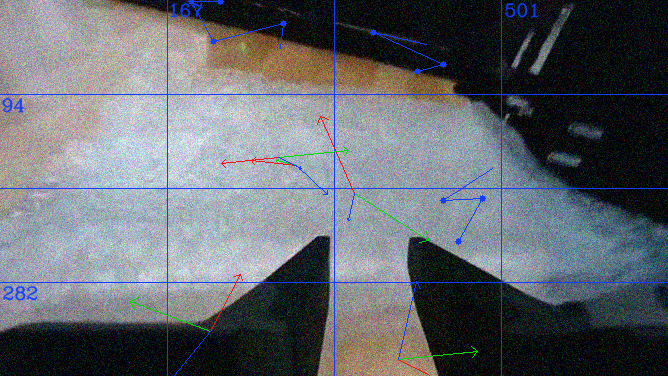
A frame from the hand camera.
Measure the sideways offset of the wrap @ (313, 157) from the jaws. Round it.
3 cm to the left.
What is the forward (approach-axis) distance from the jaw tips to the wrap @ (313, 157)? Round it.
16 cm ahead.
